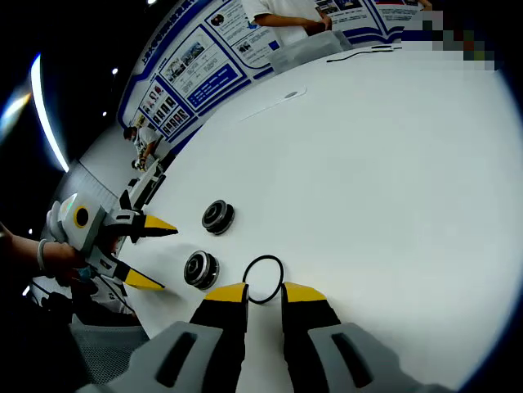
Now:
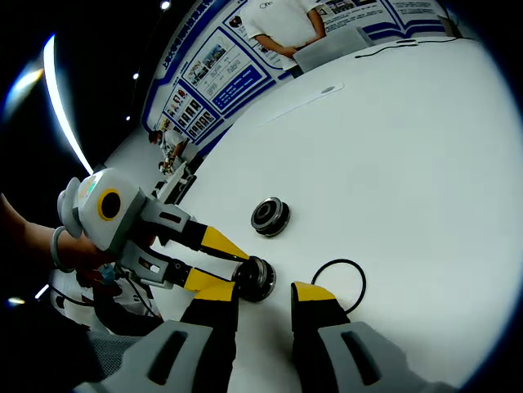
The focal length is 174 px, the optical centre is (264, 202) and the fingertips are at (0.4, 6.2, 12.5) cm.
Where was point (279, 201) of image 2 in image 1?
[224, 203]
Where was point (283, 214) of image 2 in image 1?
[227, 214]
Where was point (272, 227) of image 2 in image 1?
[218, 226]
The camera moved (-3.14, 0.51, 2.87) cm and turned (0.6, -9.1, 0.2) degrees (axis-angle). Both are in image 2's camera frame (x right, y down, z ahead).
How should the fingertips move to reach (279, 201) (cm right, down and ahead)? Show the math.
In image 1: (224, 203)
Lens distortion: small
With the camera's turn undone = (224, 203) rotated by (-0.6, 9.1, -0.2) degrees = (252, 205)
Shift in x = 252 − 279 = -27 px
Pixels from centre = 252 − 264 = -12 px
Depth = (focal length × move right − pixels from centre × move ahead) ÷ shift = (174 × (-3.14) − (-12) × 2.87) ÷ (-27) = (-546.36 − (-34.44)) ÷ (-27) = -511.92 ÷ (-27) = 19.0 cm
Right of the camera = (x − centre x) × depth ÷ focal length = (279 − 264) × 19.0 ÷ 174 = 1.6 cm
Down from the camera = (y − centre y) × depth ÷ focal length = (201 − 202) × 19.0 ÷ 174 = -0.1 cm
Offset = (right, down, depth) − fingertips = (1.6, -0.1, 19.0) − (0.4, 6.2, 12.5) = (1.2, -6.3, 6.5) cm
Between the fingers? no
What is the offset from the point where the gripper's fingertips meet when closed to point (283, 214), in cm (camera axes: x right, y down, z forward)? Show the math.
In image 1: (227, 214)
Lens distortion: small
With the camera's turn undone = (227, 214) rotated by (-0.6, 9.1, -0.2) degrees = (255, 216)
Shift in x = 255 − 283 = -28 px
Pixels from centre = 255 − 264 = -9 px
Depth = (focal length × move right − pixels from centre × move ahead) ÷ shift = (174 × (-3.14) − (-9) × 2.87) ÷ (-28) = (-546.36 − (-25.83)) ÷ (-28) = -520.53 ÷ (-28) = 18.6 cm
Right of the camera = (x − centre x) × depth ÷ focal length = (283 − 264) × 18.6 ÷ 174 = 2.0 cm
Down from the camera = (y − centre y) × depth ÷ focal length = (214 − 202) × 18.6 ÷ 174 = 1.3 cm
Offset = (right, down, depth) − fingertips = (2.0, 1.3, 18.6) − (0.4, 6.2, 12.5) = (1.6, -4.9, 6.1) cm
Between the fingers? no
